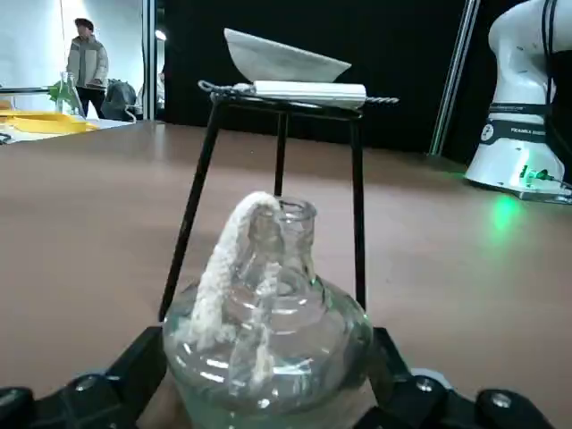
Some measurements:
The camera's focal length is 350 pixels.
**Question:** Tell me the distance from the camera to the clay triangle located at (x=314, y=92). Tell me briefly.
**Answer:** 0.158 metres from the camera.

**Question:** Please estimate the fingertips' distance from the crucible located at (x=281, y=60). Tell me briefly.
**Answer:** I estimate 0.126 metres.

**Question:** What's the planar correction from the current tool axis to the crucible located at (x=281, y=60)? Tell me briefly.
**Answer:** You'd move 0.005 metres right and 0.124 metres up.

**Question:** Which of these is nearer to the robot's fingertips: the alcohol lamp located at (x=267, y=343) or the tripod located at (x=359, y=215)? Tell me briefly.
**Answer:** closer: the alcohol lamp

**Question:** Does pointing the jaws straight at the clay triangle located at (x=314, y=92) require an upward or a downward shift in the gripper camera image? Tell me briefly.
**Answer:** Go up.

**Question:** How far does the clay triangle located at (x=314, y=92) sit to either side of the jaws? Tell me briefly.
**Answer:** Maybe 0.020 metres right.

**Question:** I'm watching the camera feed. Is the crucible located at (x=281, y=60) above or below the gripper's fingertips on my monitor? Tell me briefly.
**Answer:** The crucible located at (x=281, y=60) appears above the gripper's fingertips in the frame.

